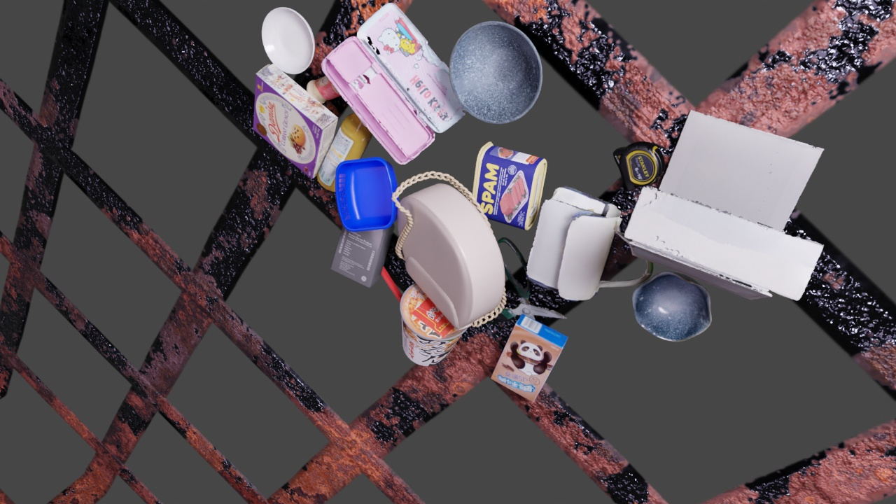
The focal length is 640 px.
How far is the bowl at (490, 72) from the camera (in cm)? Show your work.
Edge pixels: (495, 21), (495, 124)
Real size: about 14.3 cm
Size in the image = 124 - 21 = 103 px
Depth = focal length * real size / size in the image = 640 * 14.3 / 103 = 88.9 cm
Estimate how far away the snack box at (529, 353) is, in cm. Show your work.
Edge pixels: (546, 325), (512, 391)
Real size: about 12.6 cm
Size in the image = sqrt((546 - 512)^2 + (391 - 325)^2) = 74 px
Depth = focal length * real size / size in the image = 640 * 12.6 / 74 = 109.0 cm
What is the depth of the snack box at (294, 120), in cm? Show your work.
Edge pixels: (255, 82), (331, 145)
Real size: about 16.6 cm
Size in the image = sqrt((331 - 255)^2 + (145 - 82)^2) = 99 px
Depth = focal length * real size / size in the image = 640 * 16.6 / 99 = 107.3 cm
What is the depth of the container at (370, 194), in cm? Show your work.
Edge pixels: (365, 158), (365, 231)
Real size: about 12.0 cm
Size in the image = 231 - 158 = 73 px
Depth = focal length * real size / size in the image = 640 * 12.0 / 73 = 105.2 cm
